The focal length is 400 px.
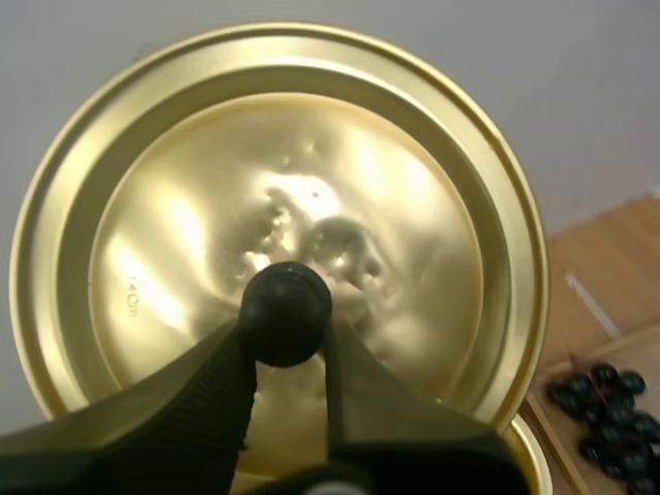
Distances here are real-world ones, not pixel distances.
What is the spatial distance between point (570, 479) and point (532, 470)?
67 mm

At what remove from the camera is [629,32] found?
0.287 meters

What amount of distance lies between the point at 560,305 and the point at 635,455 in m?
0.172

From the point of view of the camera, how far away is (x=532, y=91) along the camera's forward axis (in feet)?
0.984

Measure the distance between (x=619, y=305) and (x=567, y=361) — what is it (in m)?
0.097

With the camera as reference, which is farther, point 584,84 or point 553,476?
point 553,476

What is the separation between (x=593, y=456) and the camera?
37.4 centimetres

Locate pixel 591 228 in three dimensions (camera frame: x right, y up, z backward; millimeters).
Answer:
(328, 23, -514)

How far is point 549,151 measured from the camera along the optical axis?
372mm

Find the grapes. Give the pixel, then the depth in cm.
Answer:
(607, 407), 36.8 cm

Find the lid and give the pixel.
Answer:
[414,206]

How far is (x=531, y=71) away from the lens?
28.4 centimetres

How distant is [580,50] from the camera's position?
0.282 metres

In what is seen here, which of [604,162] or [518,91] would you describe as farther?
[604,162]

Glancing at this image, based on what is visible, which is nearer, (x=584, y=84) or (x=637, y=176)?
(x=584, y=84)

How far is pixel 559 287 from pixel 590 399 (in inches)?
5.69

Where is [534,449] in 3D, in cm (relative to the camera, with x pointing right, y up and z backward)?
(17.2, -17.7, -34.7)

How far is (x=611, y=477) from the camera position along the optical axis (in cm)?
35.9

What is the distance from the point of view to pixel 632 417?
1.137 feet
